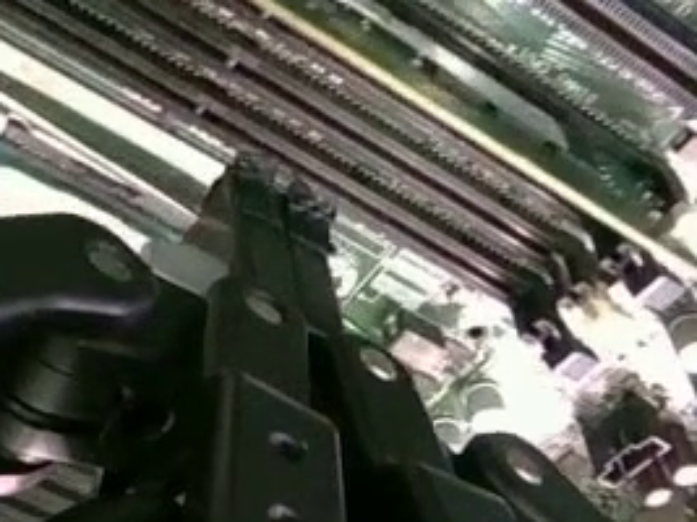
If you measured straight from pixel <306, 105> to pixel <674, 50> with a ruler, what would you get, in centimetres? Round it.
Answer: Approx. 6 centimetres.
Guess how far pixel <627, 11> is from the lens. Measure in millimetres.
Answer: Approx. 161 millimetres.
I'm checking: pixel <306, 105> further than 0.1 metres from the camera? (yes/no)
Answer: Yes.
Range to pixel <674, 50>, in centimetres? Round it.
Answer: Approx. 17 centimetres.
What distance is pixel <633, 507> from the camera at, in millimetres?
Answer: Approx. 242 millimetres.
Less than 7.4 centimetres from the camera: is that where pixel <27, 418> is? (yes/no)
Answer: No.
